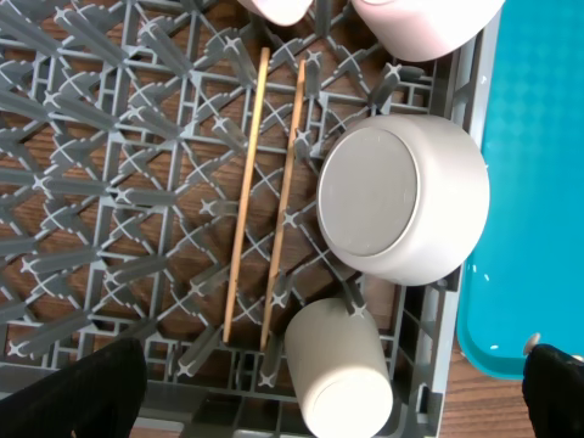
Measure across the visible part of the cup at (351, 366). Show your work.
Physical span: about 6.2 cm
Edges: (292, 381), (384, 358)
Span in pixels = sqrt((384 - 292)^2 + (381 - 358)^2) = 95 px
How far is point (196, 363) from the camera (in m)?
0.262
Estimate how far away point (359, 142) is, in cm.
25.0
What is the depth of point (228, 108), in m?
0.331
